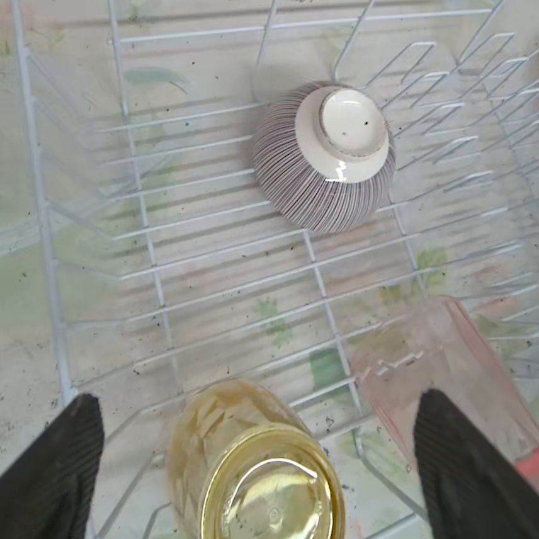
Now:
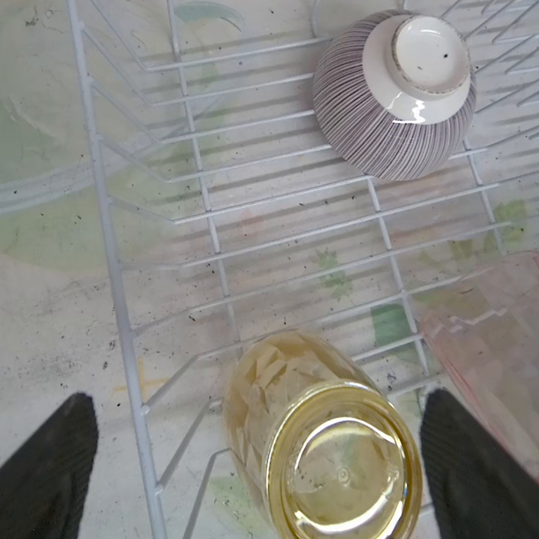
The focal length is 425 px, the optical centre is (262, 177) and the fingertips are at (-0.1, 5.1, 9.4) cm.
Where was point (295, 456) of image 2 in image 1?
[228, 500]
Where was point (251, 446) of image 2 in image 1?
[189, 496]
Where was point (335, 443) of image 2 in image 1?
[273, 489]
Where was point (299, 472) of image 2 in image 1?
[237, 520]
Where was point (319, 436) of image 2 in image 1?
[253, 480]
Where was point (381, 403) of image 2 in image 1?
[310, 445]
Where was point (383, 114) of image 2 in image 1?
[314, 174]
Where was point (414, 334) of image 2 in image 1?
[348, 376]
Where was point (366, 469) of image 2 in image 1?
[298, 510]
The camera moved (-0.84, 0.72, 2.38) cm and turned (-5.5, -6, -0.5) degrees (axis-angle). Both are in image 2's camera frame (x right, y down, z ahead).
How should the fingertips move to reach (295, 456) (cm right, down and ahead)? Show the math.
Same point in image 1: (228, 500)
Lens distortion: small
Without the rotation = (228, 500) rotated by (5.5, 6, 0.5) degrees = (271, 439)
Parallax in x = 271 - 295 = -24 px
Pixels from centre = 271 - 262 = 9 px
Depth = (focal length * move right - pixels from centre * move ahead) / parallax = (425 * (-0.84) - 9 * 2.38) / (-24) = (-357 - 21.42) / (-24) = -378.42 / (-24) = 15.8 cm
Right of the camera: about 1.3 cm
Down from the camera: about 9.7 cm
From the fingertips = (right, down, depth) - fingertips = (1.3, 9.7, 15.8) - (-0.1, 5.1, 9.4) = (1.4, 4.6, 6.4) cm
If I closed now, would that point be between the fingertips? no
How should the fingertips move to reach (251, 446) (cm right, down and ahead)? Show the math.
Same point in image 1: (189, 496)
Lens distortion: small
Without the rotation = (189, 496) rotated by (5.5, 6, 0.5) degrees = (235, 433)
Parallax in x = 235 - 251 = -16 px
Pixels from centre = 235 - 262 = -27 px
Depth = (focal length * move right - pixels from centre * move ahead) / parallax = (425 * (-0.84) - (-27) * 2.38) / (-16) = (-357 - (-64.26)) / (-16) = -292.74 / (-16) = 18.3 cm
Right of the camera: about -0.5 cm
Down from the camera: about 10.9 cm
From the fingertips = (right, down, depth) - fingertips = (-0.5, 10.9, 18.3) - (-0.1, 5.1, 9.4) = (-0.4, 5.8, 8.9) cm
If I closed now, would that point be between the fingertips? no
